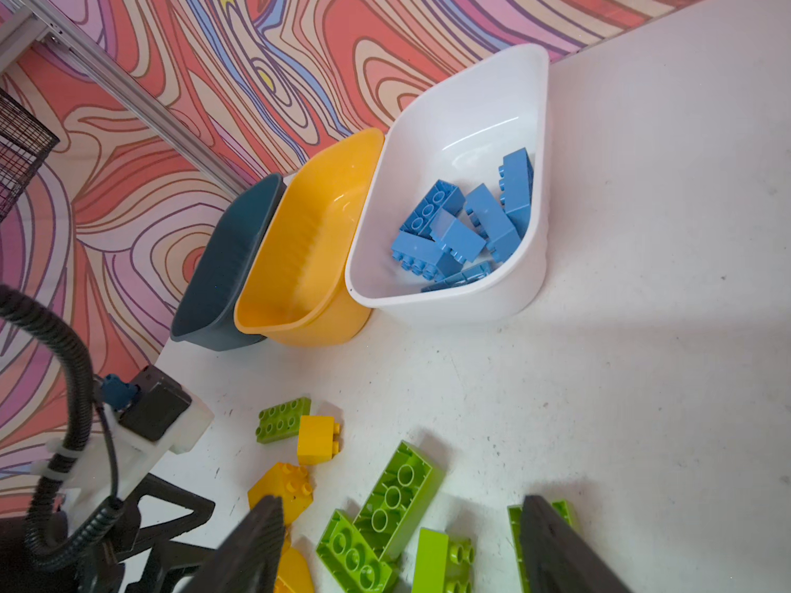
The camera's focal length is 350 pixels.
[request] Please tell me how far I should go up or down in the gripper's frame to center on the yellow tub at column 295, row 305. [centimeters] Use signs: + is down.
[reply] 10.5
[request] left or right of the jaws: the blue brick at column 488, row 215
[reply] right
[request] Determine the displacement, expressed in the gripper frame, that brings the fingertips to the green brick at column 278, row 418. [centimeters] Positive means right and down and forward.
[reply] -11.6, 16.4, 21.6
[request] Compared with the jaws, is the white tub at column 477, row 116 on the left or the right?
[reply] right
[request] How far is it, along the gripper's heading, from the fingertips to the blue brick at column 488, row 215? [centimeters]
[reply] 22.5
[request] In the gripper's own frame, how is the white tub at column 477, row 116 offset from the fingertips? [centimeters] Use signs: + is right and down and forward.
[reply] 9.1, -9.3, 35.8
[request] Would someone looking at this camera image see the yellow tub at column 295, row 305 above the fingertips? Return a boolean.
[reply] True
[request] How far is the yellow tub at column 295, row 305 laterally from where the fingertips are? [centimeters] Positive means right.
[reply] -12.2
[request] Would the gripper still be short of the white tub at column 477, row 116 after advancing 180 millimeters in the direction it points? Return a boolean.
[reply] True
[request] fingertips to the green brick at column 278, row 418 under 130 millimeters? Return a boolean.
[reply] False
